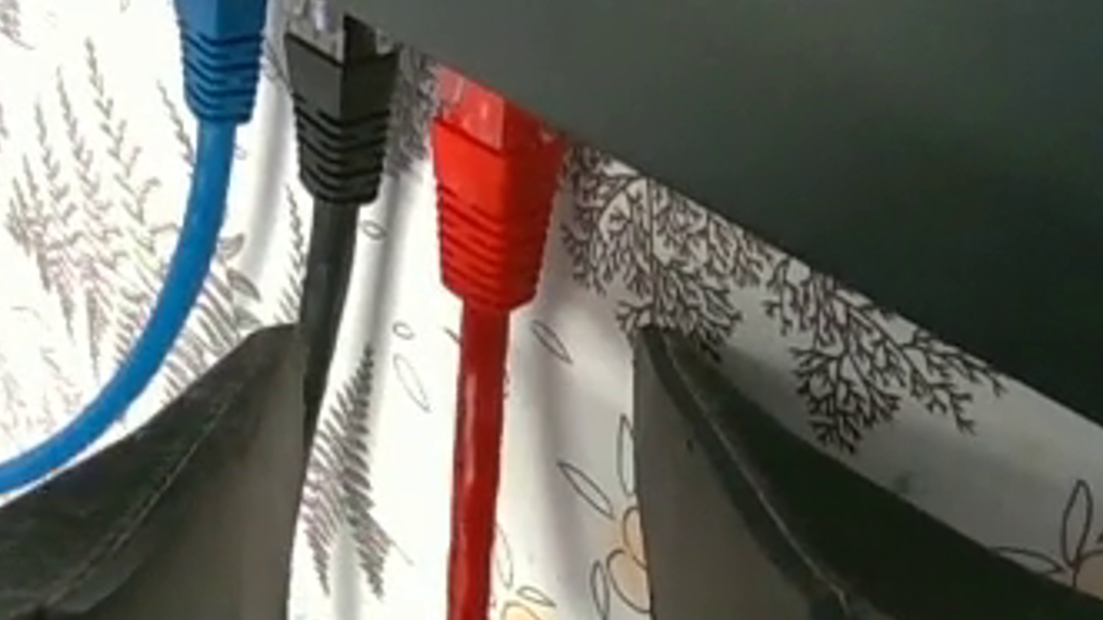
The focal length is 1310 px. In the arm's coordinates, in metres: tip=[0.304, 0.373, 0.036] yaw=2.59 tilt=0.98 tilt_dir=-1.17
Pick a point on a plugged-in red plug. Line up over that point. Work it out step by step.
Plugged-in red plug: pixel (494, 158)
Going straight down, the gripper lands at: (500, 343)
Offset right in the image ≈ 0.003 m
Offset up in the image ≈ 0.024 m
Image right, in the arm's axes = (cos(yaw), sin(yaw)) = (cos(2.59), sin(2.59)) = (-0.852, 0.524)
Image up, in the arm's axes = (-sin(yaw), cos(yaw)) = (-0.524, -0.852)
Move = offset right × image right + offset up × image up = 0.003 × (-0.852, 0.524) + 0.024 × (-0.524, -0.852) = (-0.015, -0.019) m
Goal = tip + move = (0.304, 0.373) + (-0.015, -0.019) = (0.289, 0.354) m
Length of the move = √((-0.015)² + (-0.019)²) = 0.024 m
Already lined up (within 0.02 m)? 0.024 ≥ 0.02, so no
